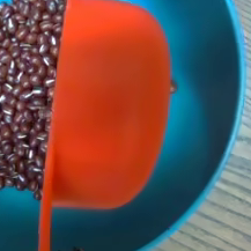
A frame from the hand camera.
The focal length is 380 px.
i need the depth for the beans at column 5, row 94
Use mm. 197
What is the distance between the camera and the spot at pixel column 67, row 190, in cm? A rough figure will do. 11
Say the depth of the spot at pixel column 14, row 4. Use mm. 207
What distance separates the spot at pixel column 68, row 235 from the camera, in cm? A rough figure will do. 18
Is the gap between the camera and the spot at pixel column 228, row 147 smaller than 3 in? no
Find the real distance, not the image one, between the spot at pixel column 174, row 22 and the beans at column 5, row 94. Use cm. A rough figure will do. 9
